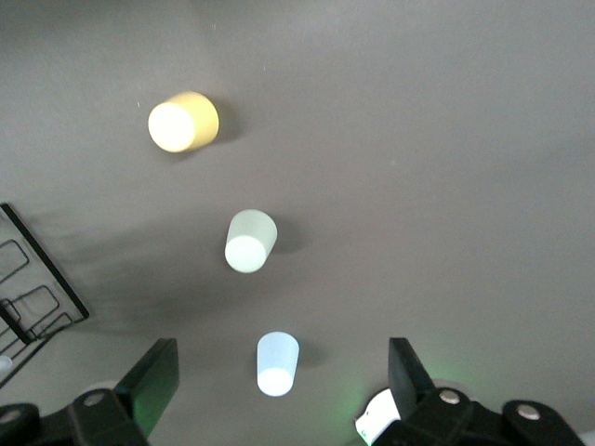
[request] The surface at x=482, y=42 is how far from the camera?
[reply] Roughly 475 mm.
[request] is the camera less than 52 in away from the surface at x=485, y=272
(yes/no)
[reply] Yes
